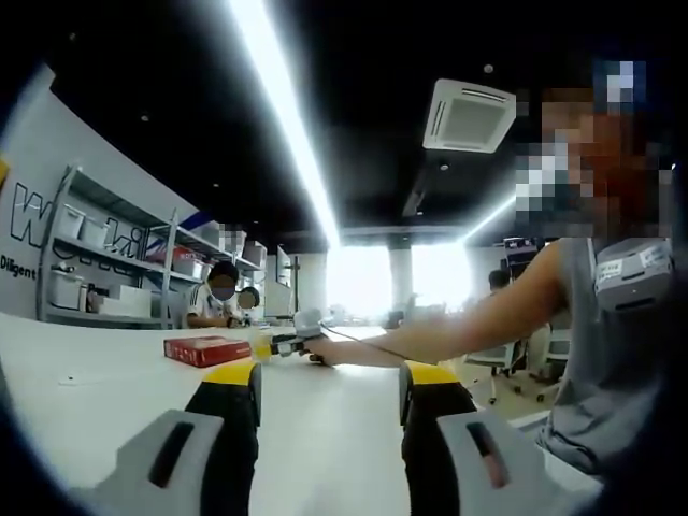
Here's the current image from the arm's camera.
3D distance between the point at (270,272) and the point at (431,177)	384 cm
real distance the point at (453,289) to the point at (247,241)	461 cm
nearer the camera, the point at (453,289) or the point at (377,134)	the point at (377,134)
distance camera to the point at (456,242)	492 cm
